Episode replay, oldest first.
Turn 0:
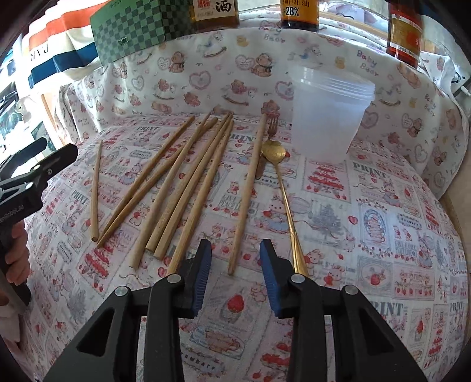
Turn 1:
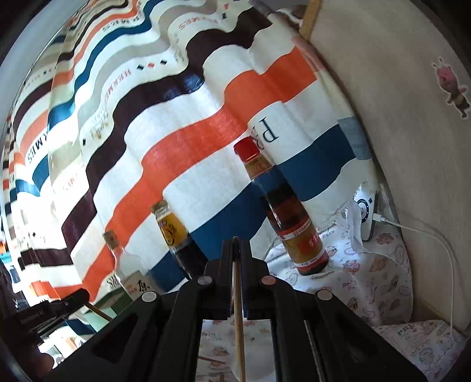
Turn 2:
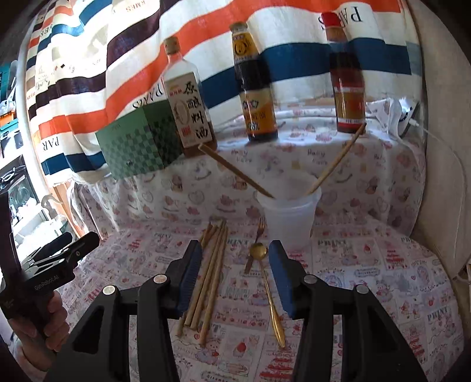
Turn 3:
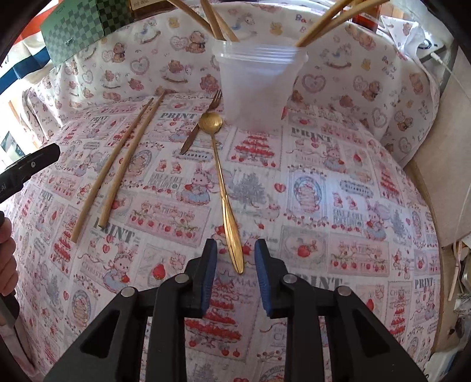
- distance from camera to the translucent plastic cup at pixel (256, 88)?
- 5.7 inches
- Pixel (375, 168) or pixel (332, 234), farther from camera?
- pixel (375, 168)
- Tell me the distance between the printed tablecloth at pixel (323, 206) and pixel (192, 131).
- 6.3 inches
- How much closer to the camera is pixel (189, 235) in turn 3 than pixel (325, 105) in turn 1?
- 3.3 inches
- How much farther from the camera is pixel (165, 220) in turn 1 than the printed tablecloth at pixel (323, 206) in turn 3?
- 5.4 inches
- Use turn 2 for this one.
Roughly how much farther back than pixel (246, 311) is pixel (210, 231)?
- 6.3 inches
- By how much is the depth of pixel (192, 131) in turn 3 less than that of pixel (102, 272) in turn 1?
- 6.7 inches
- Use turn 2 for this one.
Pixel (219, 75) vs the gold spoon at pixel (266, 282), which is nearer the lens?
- the gold spoon at pixel (266, 282)
